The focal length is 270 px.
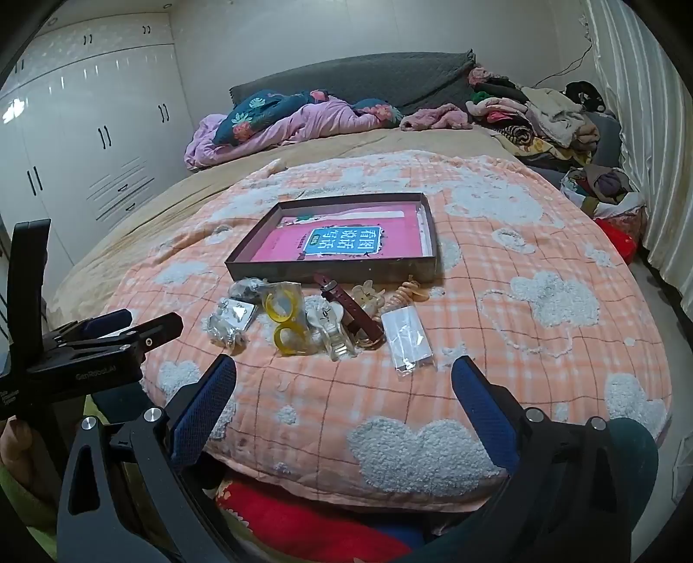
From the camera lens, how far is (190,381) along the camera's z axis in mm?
283

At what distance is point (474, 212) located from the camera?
462mm

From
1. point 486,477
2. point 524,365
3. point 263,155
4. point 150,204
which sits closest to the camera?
point 486,477

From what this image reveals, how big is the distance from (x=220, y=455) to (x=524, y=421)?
349 mm

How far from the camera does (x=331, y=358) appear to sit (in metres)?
0.28

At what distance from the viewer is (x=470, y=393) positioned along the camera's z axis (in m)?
0.09

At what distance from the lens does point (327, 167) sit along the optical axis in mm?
835

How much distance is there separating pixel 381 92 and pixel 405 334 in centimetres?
213.1

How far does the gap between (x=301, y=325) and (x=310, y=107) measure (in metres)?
1.64

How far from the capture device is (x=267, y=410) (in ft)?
0.82

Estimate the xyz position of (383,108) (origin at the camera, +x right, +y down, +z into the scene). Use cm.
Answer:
(24.5, -110.7, 139.0)

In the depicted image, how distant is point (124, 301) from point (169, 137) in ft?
8.75

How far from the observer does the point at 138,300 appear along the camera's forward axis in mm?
415

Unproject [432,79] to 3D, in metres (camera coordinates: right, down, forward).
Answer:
(0.693, -1.604, 1.528)

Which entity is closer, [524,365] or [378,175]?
[524,365]

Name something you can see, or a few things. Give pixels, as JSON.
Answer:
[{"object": "tray", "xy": [328, 271]}]

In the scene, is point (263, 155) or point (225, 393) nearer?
point (225, 393)

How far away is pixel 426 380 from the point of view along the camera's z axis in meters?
0.24
